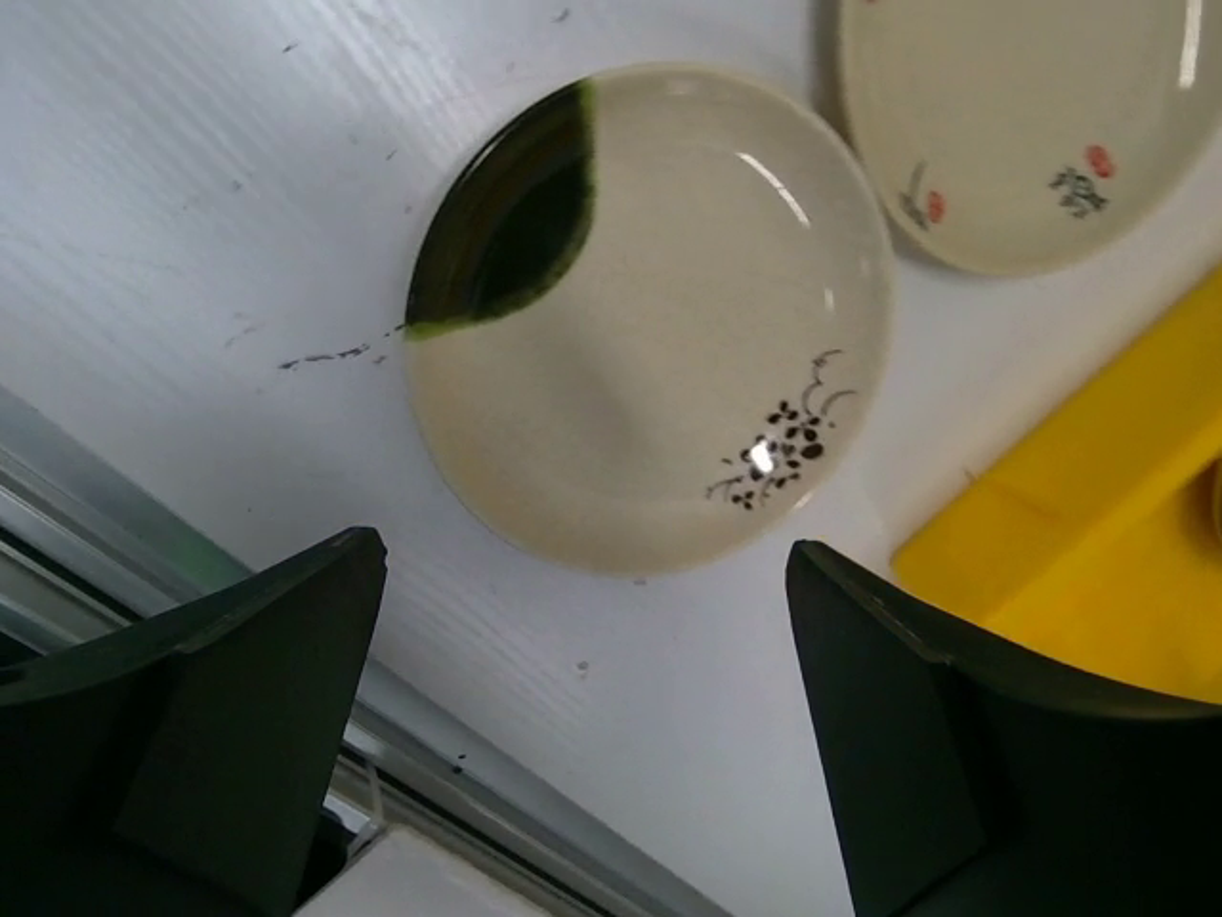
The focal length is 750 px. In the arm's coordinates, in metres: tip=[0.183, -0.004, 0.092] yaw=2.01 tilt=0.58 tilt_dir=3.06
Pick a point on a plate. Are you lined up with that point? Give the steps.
Plate: at (652, 295)
Where the gripper would land: (501, 414)
Error right in the image ≈ 0.048 m
Error up in the image ≈ 0.034 m
Image right, in the arm's axes = (cos(yaw), sin(yaw)) = (cos(2.01), sin(2.01)) = (-0.425, 0.905)
Image up, in the arm's axes = (-sin(yaw), cos(yaw)) = (-0.905, -0.425)
Move = error right × image right + error up × image up = 0.048 × (-0.425, 0.905) + 0.034 × (-0.905, -0.425) = (-0.051, 0.029) m
Goal = tip + move = (0.183, -0.004) + (-0.051, 0.029) = (0.132, 0.025) m
Distance to move = √((-0.051)² + 0.029²) = 0.059 m
Lined up (within 0.02 m)? 0.059 ≥ 0.02, so no
